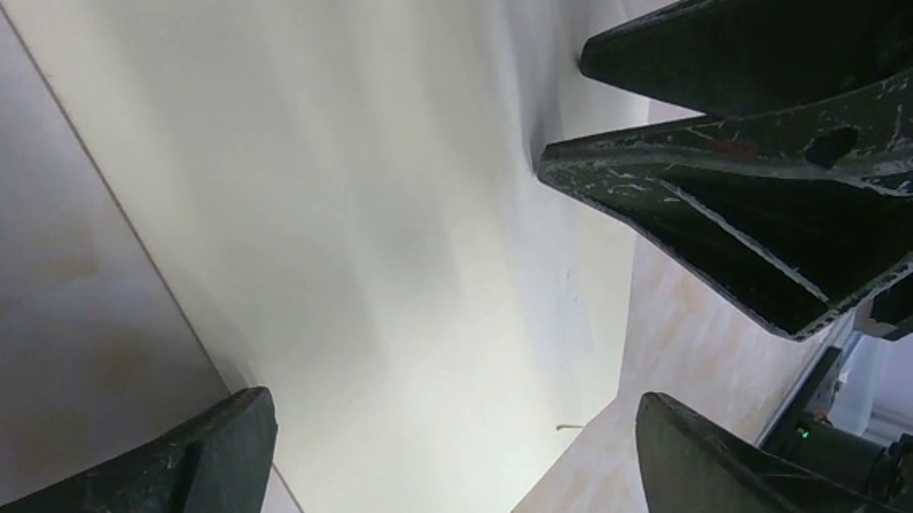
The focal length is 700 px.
required lateral move for the whiter sheet near (320,87): left
the whiter sheet near (320,87) distance from viewpoint: 14 centimetres
